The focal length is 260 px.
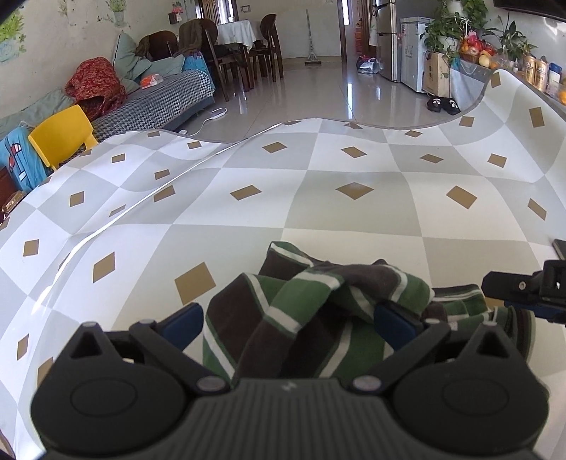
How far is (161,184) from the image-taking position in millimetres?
610

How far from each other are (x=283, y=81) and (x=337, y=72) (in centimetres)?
86.1

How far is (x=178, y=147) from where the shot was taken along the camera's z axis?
76.2 centimetres

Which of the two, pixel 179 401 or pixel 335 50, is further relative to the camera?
pixel 335 50

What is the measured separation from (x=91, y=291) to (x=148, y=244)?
0.113 m

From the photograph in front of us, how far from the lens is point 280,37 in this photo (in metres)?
3.450

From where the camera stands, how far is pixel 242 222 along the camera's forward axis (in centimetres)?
35.2

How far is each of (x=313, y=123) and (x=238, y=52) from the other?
207.5cm

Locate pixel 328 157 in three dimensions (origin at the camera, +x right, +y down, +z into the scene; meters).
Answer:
(0.080, -0.173, 0.505)

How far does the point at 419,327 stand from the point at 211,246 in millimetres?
278

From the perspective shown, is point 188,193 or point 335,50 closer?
point 188,193

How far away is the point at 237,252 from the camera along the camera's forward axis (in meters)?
0.313

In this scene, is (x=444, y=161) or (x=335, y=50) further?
(x=335, y=50)

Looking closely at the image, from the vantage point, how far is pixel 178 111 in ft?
4.770

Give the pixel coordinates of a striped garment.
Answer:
[318,318]

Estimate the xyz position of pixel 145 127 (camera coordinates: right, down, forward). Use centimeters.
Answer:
(-74.9, -61.0, 113.4)

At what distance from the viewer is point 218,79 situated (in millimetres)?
1961

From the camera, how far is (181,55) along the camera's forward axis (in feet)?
5.182
